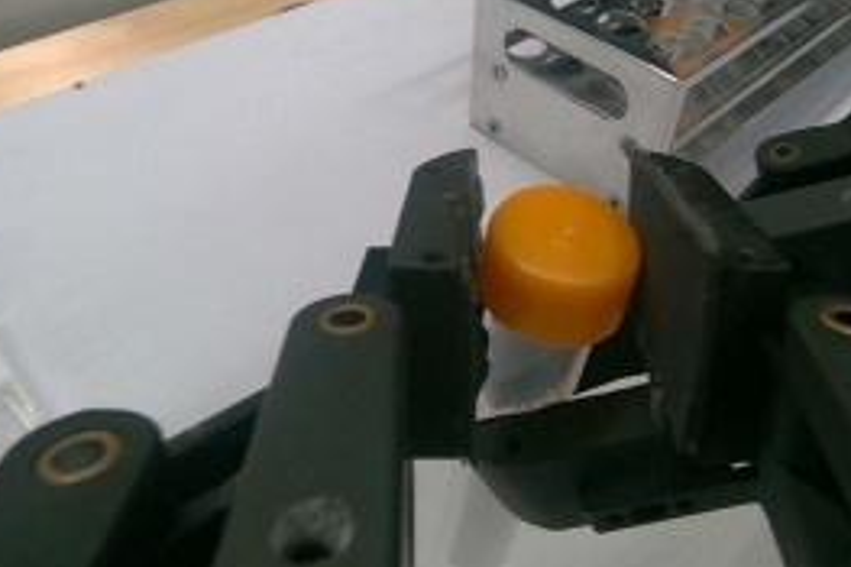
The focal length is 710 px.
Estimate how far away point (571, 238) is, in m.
0.10
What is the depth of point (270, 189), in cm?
30.4
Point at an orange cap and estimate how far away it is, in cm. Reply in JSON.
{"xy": [561, 244], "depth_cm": 10.1}
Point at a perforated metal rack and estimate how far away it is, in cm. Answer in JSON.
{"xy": [645, 69], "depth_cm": 25.4}
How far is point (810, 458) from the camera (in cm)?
7.2
